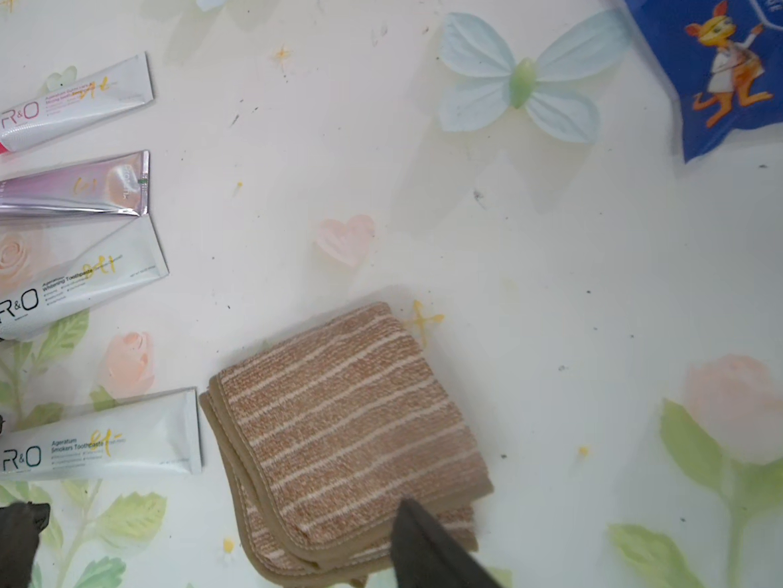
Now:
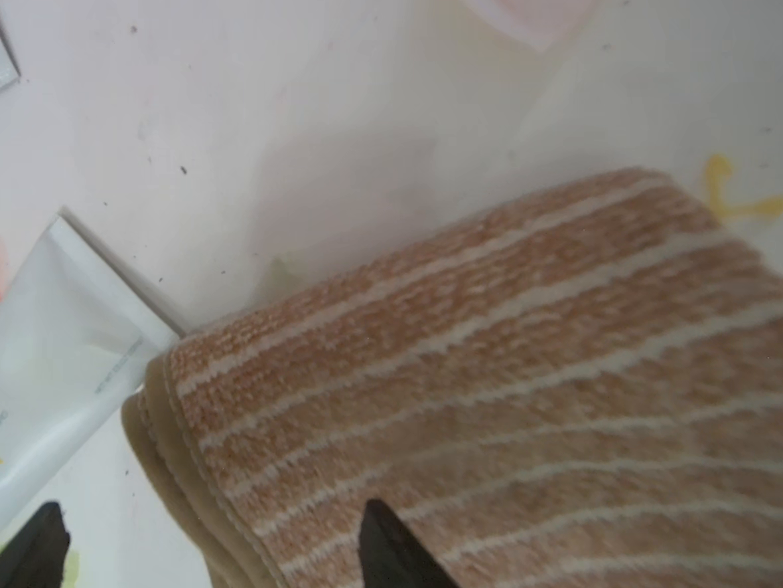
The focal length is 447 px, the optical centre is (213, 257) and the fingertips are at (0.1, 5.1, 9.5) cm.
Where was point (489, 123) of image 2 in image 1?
[338, 289]
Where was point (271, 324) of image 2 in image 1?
[257, 356]
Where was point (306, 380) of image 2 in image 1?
[269, 374]
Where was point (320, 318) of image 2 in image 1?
[274, 352]
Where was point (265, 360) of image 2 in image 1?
[254, 368]
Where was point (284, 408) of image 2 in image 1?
[261, 387]
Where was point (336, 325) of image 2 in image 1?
[279, 354]
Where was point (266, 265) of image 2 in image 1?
[259, 341]
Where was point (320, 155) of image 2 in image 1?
[279, 300]
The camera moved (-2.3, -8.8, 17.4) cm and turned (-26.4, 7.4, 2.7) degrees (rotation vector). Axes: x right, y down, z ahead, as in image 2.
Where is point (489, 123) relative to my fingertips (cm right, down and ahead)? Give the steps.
In image 1: (338, 289)
Lens distortion: small
With the camera's turn undone = (338, 289) rotated by (26.4, -7.4, -2.7) degrees = (280, 70)
Shift in x = 280 - 489 = -209 px
Pixels from centre = 280 - 213 = 67 px
Depth = (focal length * move right - pixels from centre * move ahead) / shift = (447 * (-2.3) - 67 * 17.4) / (-209) = (-1028.1 - 1165.8) / (-209) = -2193.9 / (-209) = 10.5 cm
Right of the camera ≈ 6.5 cm
Down from the camera ≈ -2.9 cm
From the fingertips = (right, down, depth) - fingertips = (6.5, -2.9, 10.5) - (0.1, 5.1, 9.5) = (6.4, -8.0, 1.0) cm
Would the fingertips close on that exact spot? no
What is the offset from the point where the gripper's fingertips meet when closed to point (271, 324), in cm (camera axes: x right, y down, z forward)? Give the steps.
In image 1: (257, 356)
Lens distortion: small
With the camera's turn undone = (257, 356) rotated by (26.4, -7.4, -2.7) degrees = (198, 145)
Shift in y = 145 - 324 = -179 px
Pixels from centre = 145 - 257 = -112 px
Depth = (focal length * move down - pixels from centre * move ahead) / shift = (447 * (-8.8) - (-112) * 17.4) / (-179) = (-3933.6 - (-1948.8)) / (-179) = -1984.8 / (-179) = 11.1 cm
Right of the camera ≈ 1.4 cm
Down from the camera ≈ 1.5 cm
From the fingertips = (right, down, depth) - fingertips = (1.4, 1.5, 11.1) - (0.1, 5.1, 9.5) = (1.3, -3.6, 1.6) cm
Would the fingertips close on that exact spot? no
